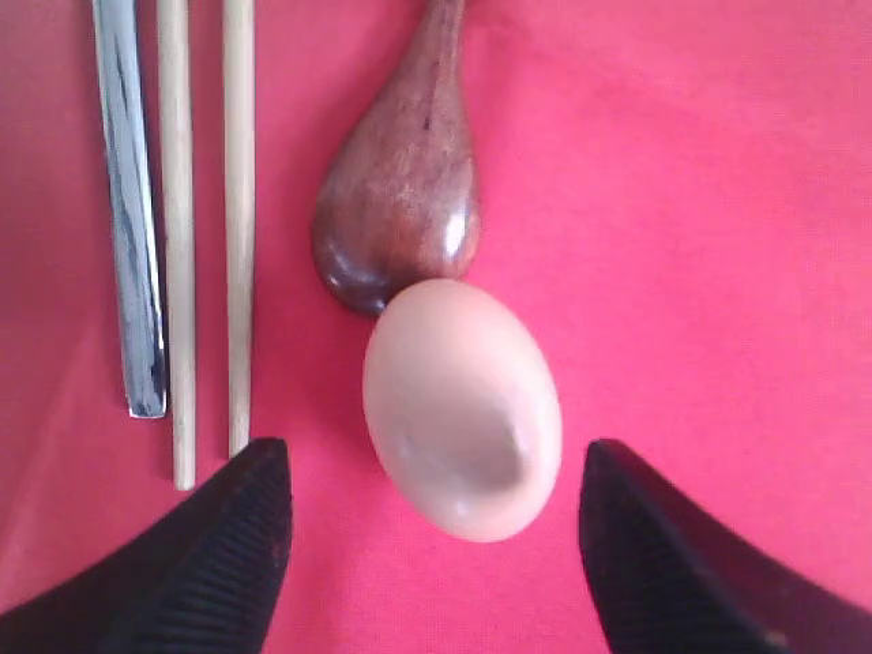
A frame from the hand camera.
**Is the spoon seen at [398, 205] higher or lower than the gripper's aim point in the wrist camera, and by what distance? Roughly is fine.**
4 cm up

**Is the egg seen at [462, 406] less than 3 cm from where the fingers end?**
yes

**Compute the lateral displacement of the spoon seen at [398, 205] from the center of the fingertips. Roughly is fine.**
1 cm to the left

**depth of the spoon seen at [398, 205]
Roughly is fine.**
roughly 15 cm

